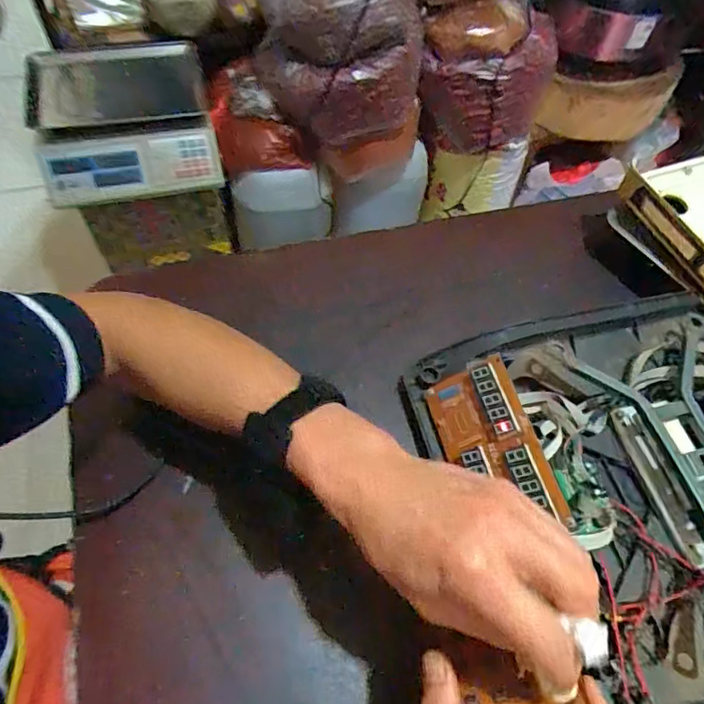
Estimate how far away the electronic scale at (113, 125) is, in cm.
104.8
